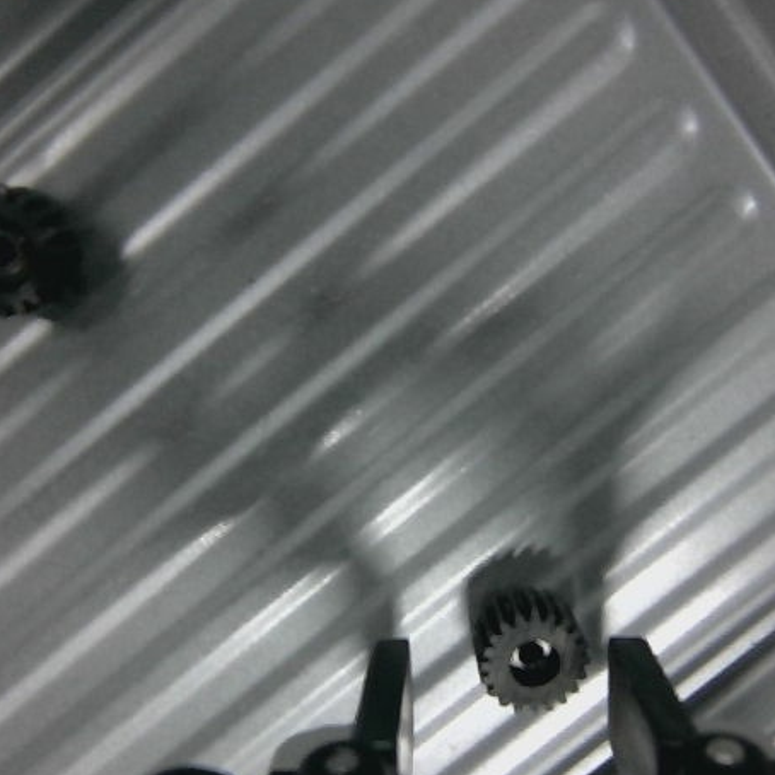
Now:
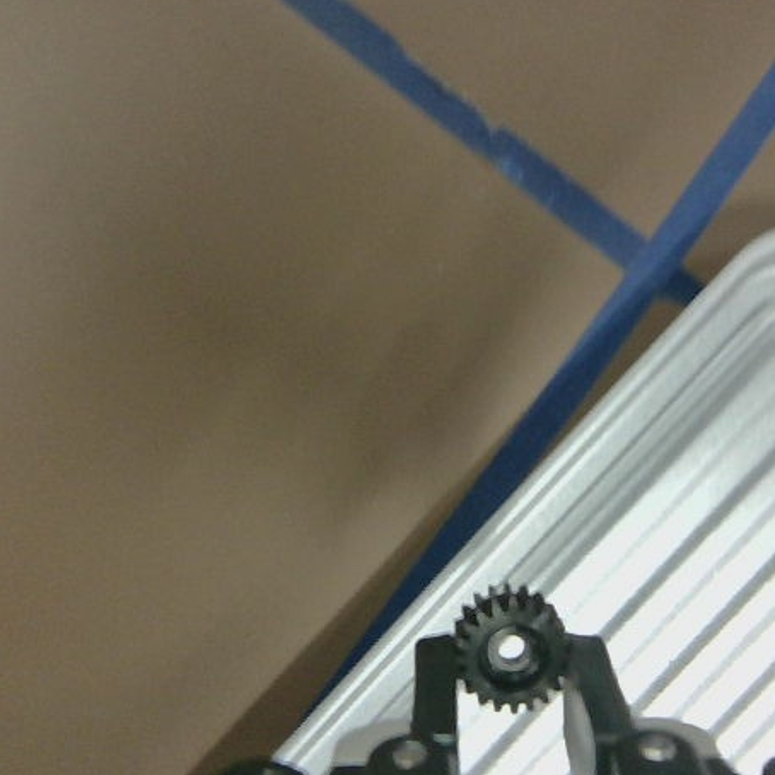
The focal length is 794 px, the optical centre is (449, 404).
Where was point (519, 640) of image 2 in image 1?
moved
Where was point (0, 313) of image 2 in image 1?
out of view
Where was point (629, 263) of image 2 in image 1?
out of view
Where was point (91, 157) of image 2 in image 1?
out of view
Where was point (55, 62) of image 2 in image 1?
out of view
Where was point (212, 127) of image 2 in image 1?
out of view
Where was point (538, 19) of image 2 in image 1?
out of view
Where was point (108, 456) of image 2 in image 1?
out of view
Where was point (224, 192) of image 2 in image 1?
out of view
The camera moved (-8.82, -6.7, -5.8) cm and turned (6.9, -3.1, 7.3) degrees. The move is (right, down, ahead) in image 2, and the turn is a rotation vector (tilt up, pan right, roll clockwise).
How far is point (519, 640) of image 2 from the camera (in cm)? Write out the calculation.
Same point in image 1: it moved, so can't triangulate
Depth by eye ≈ 16.1 cm
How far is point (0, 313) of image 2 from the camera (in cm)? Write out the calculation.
Same point in image 1: out of view, so can't triangulate
Depth by eye ≈ 20.0 cm
